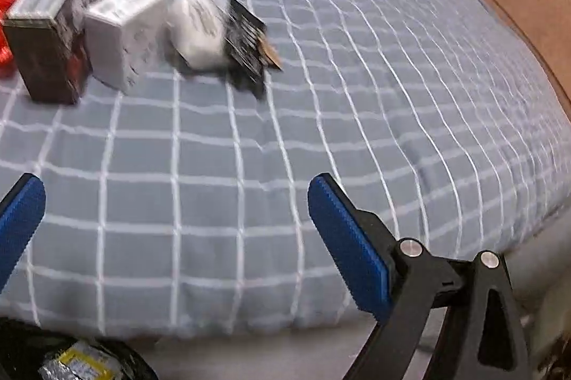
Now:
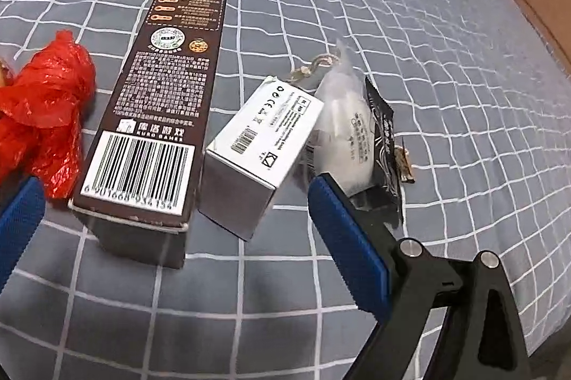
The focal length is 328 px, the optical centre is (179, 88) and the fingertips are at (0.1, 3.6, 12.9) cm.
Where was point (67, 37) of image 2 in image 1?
out of view
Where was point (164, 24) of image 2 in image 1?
out of view
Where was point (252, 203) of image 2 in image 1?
[113, 45]
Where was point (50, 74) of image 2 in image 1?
out of view
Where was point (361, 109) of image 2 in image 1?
[206, 2]
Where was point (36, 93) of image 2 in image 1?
out of view
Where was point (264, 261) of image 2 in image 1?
[135, 105]
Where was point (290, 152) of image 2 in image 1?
[133, 11]
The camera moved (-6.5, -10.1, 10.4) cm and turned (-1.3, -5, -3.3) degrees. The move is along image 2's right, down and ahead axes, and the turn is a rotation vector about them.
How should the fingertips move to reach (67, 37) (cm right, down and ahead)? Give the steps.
Same point in image 1: out of view, so can't triangulate
Depth: about 24.5 cm
Right of the camera: about -8.8 cm
Down from the camera: about -4.0 cm
Offset = (right, down, depth) - fingertips = (-8.8, -4.0, 24.5) - (0.1, 3.6, 12.9) = (-8.9, -7.6, 11.6) cm
Is that point where the fingertips would close? no
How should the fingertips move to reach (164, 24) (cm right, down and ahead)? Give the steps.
Same point in image 1: out of view, so can't triangulate
Depth: about 17.5 cm
Right of the camera = (x - centre x) * depth / focal length = (164 - 179) * 17.5 / 328 = -0.8 cm
Down from the camera = (y - centre y) * depth / focal length = (24 - 88) * 17.5 / 328 = -3.4 cm
Offset = (right, down, depth) - fingertips = (-0.8, -3.4, 17.5) - (0.1, 3.6, 12.9) = (-0.9, -7.0, 4.6) cm
Is that point where the fingertips would close? no
